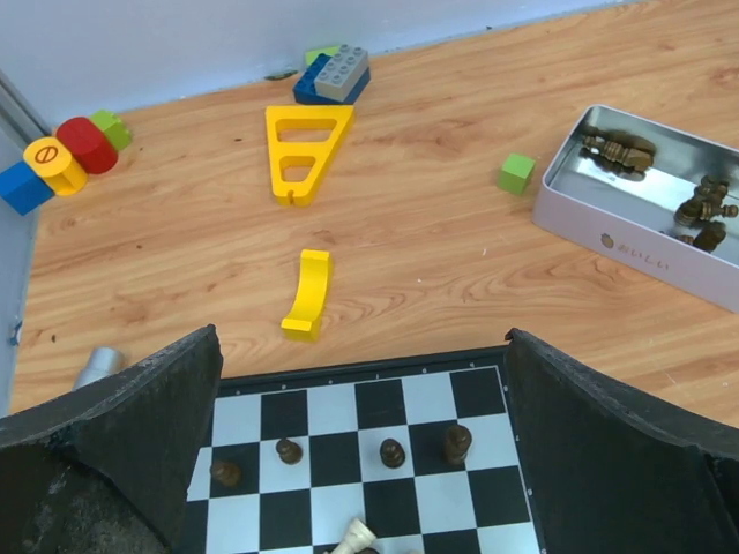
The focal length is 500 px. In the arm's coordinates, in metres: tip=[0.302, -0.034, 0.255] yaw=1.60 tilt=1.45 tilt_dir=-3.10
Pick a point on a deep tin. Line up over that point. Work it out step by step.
Deep tin: at (654, 255)
Spot straight below the gripper: (403, 480)
Gap right in the image ≈ 0.207 m
Gap up in the image ≈ 0.164 m
Image right, in the arm's axes = (cos(yaw), sin(yaw)) = (cos(1.60), sin(1.60)) = (-0.029, 1.000)
Image up, in the arm's axes = (-sin(yaw), cos(yaw)) = (-1.000, -0.029)
Move = gap right * image right + gap up * image up = 0.207 * (-0.029, 1.000) + 0.164 * (-1.000, -0.029) = (-0.170, 0.202) m
Target = tip + move = (0.302, -0.034) + (-0.170, 0.202) = (0.132, 0.168) m
Length of the move = sqrt((-0.170)^2 + 0.202^2) = 0.264 m
Already lined up (within 0.02 m)? 0.264 >= 0.02, so no
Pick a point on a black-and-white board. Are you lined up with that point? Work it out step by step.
Black-and-white board: at (328, 406)
Spot straight below the gripper: (403, 480)
Gap right in the image ≈ -0.052 m
Gap up in the image ≈ 0.053 m
Image right, in the arm's axes = (cos(yaw), sin(yaw)) = (cos(1.60), sin(1.60)) = (-0.029, 1.000)
Image up, in the arm's axes = (-sin(yaw), cos(yaw)) = (-1.000, -0.029)
Move = gap right * image right + gap up * image up = -0.052 * (-0.029, 1.000) + 0.053 * (-1.000, -0.029) = (-0.051, -0.054) m
Target = tip + move = (0.302, -0.034) + (-0.051, -0.054) = (0.251, -0.088) m
Length of the move = sqrt((-0.051)^2 + (-0.054)^2) = 0.074 m
Lined up (within 0.02 m)? 0.074 >= 0.02, so no
